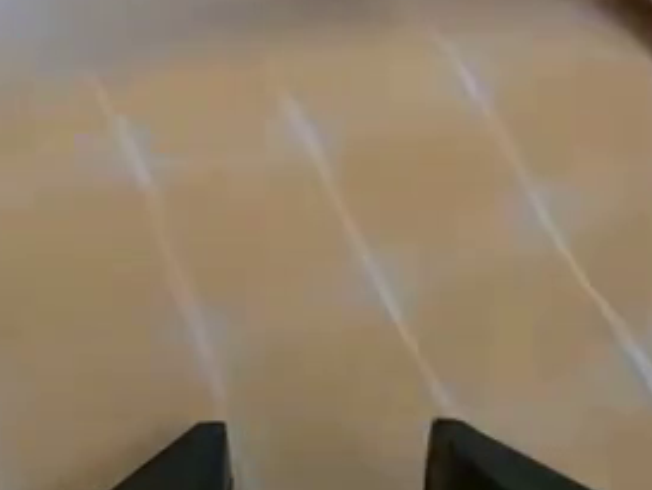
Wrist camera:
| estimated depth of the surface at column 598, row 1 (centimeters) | 21.1 |
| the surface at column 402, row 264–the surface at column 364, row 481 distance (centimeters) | 4.2 |
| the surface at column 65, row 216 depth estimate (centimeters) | 13.0 |
